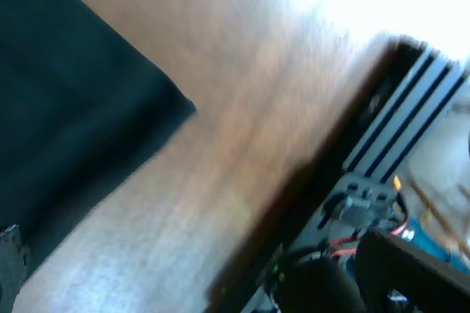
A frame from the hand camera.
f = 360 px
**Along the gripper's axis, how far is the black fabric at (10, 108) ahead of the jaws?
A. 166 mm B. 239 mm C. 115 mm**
C

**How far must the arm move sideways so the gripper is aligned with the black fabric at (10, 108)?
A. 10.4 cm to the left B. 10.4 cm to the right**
A

